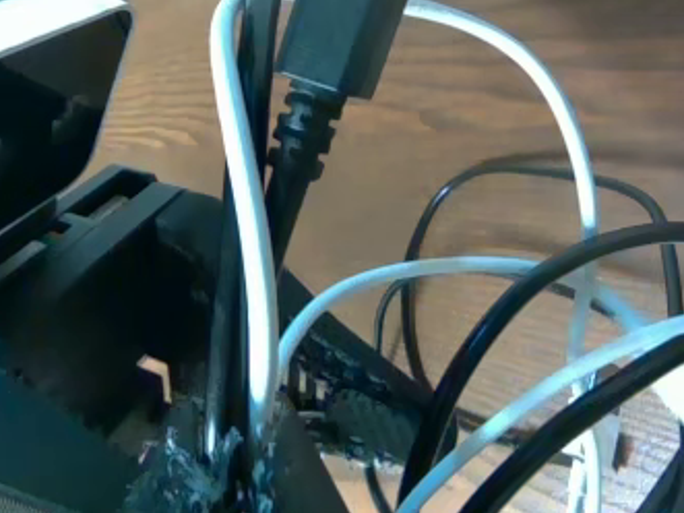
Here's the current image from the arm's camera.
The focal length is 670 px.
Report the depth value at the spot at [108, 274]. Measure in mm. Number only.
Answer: 140
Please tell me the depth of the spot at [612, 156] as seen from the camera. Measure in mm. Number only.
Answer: 306
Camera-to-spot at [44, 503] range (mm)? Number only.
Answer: 99
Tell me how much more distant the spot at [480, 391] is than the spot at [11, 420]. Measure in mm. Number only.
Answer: 240
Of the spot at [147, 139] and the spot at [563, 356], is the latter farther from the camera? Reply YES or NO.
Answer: NO
